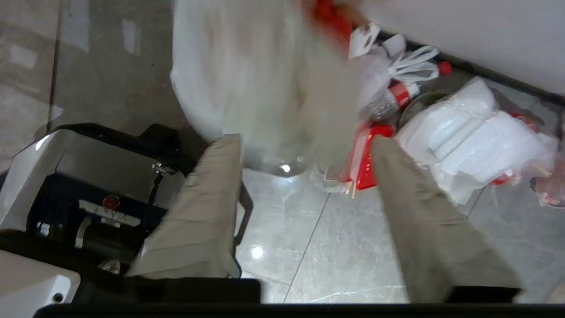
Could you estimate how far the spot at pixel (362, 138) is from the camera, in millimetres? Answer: That's 679 millimetres.
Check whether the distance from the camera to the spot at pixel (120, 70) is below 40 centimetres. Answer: no
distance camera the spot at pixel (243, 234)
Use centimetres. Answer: Roughly 84.8 centimetres from the viewpoint.
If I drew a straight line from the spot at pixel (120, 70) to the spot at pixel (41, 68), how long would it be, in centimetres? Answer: The distance is about 21.1 centimetres.
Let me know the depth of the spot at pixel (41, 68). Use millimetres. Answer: I'd say 746 millimetres.
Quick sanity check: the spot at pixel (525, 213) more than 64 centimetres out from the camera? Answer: yes
